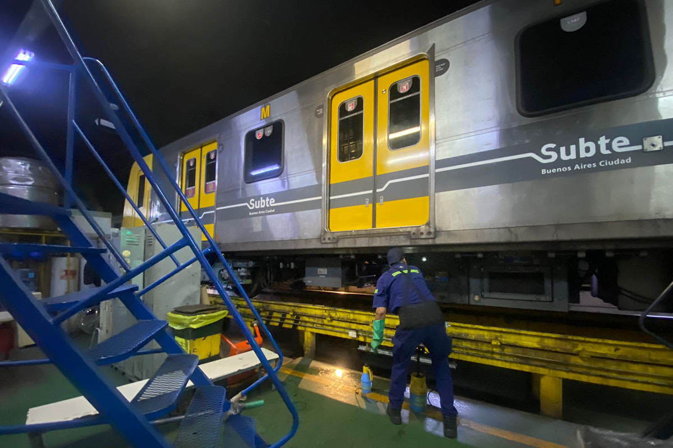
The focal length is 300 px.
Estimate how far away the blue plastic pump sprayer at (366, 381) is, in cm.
321.3
